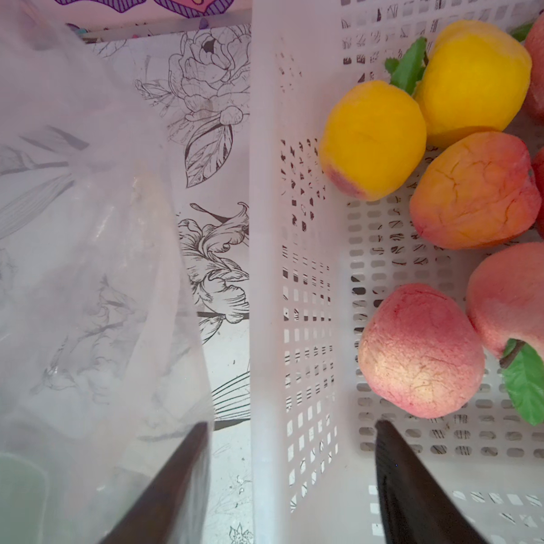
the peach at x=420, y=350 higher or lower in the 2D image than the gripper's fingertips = higher
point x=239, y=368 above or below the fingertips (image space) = above
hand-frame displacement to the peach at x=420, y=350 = 3 inches to the right; 1 inch down; 3 inches forward
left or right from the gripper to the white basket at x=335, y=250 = right
